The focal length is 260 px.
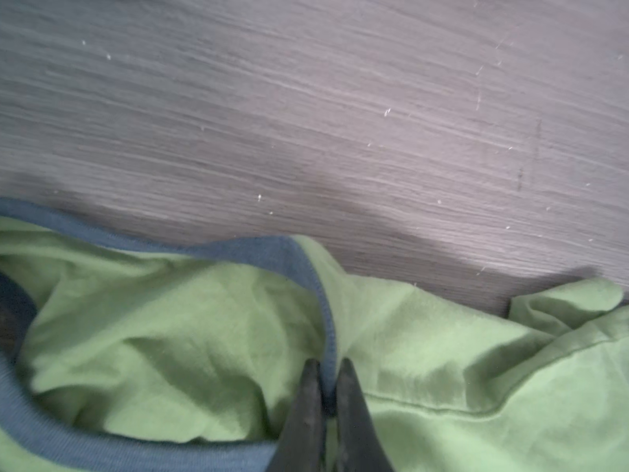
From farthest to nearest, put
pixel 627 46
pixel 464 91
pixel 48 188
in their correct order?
pixel 627 46
pixel 464 91
pixel 48 188

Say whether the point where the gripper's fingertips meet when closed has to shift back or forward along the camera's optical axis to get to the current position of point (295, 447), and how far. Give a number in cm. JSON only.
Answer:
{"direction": "back", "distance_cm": 3.5}

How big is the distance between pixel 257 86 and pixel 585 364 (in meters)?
0.278

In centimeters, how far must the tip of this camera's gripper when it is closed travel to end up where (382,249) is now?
11.5

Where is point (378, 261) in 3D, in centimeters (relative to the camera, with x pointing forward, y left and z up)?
(19.1, -4.7, -1.7)

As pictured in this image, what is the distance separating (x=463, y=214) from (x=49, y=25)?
0.296m

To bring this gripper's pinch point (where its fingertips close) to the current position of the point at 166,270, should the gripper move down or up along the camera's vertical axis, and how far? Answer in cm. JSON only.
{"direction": "up", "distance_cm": 2.9}

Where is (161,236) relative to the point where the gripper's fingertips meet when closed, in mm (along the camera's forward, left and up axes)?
(73, 98, 48)

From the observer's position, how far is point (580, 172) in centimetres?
22.3

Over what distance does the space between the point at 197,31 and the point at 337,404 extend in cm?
21.3

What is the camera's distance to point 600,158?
0.227m

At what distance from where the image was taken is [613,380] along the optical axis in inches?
6.87

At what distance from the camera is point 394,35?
19.4cm

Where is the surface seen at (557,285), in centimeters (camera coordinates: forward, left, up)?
(21.6, -20.4, -3.9)

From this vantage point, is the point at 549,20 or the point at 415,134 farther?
the point at 549,20

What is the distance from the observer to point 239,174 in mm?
177

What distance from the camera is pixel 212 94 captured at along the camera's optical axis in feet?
0.571

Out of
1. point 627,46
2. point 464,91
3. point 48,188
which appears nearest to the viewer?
point 48,188

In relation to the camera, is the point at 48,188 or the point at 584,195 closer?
the point at 48,188

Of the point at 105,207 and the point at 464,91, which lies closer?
the point at 105,207

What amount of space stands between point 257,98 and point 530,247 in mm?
240

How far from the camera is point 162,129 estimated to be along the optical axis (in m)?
0.169

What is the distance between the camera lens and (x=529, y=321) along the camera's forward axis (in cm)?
19.9

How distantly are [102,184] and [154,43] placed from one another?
0.090 m

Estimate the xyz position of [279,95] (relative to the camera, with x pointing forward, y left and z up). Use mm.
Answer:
(181, 24, 91)

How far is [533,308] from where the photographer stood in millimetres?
204

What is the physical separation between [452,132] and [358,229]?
0.105m
